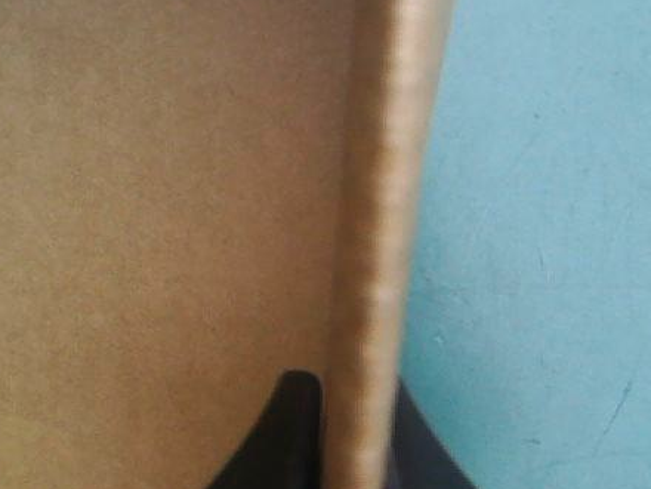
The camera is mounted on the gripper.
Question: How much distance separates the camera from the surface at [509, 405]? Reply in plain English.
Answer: The surface at [509, 405] lies at roughly 26.1 cm from the camera.

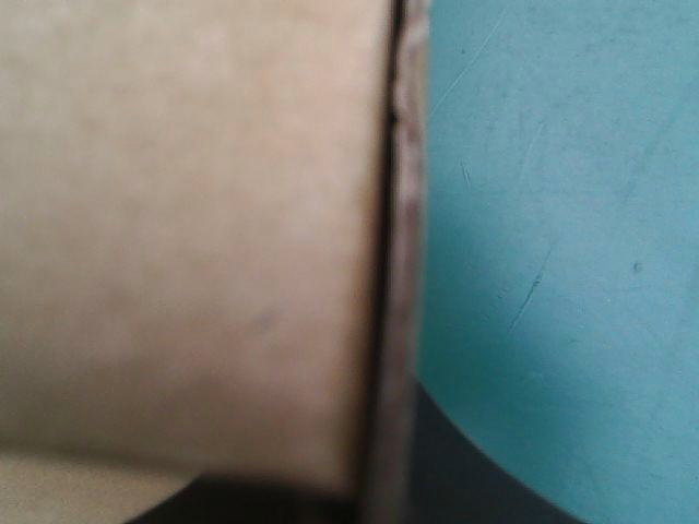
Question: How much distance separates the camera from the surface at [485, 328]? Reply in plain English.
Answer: The surface at [485, 328] lies at roughly 22.0 cm from the camera.

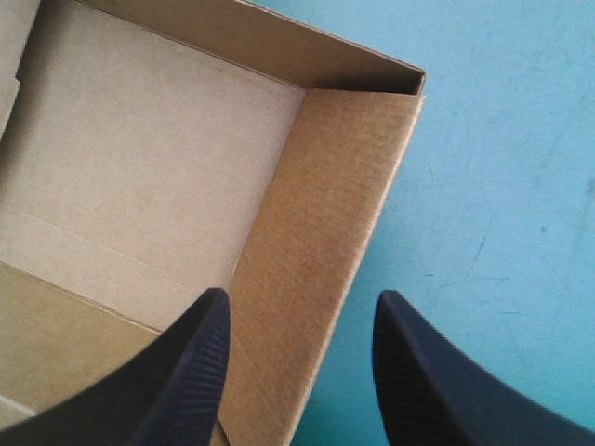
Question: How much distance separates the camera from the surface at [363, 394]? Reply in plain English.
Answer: The surface at [363, 394] lies at roughly 28.6 cm from the camera.

